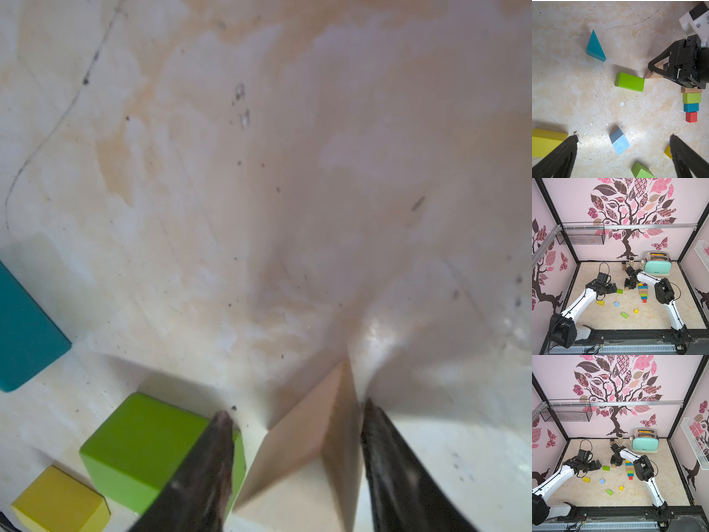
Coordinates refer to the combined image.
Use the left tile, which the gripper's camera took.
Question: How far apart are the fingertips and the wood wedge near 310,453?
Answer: Distance is 1.8 cm.

